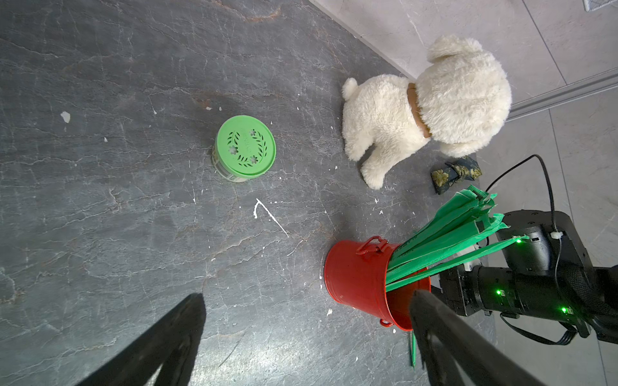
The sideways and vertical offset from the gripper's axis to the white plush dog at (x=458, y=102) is 19 cm to the right and 5 cm up.
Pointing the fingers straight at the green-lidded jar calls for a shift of 7 cm to the left and 1 cm up.
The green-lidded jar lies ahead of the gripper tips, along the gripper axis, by 17 cm.
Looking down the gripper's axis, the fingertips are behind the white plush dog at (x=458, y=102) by 23 cm.
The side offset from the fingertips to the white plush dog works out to 19 cm to the right.
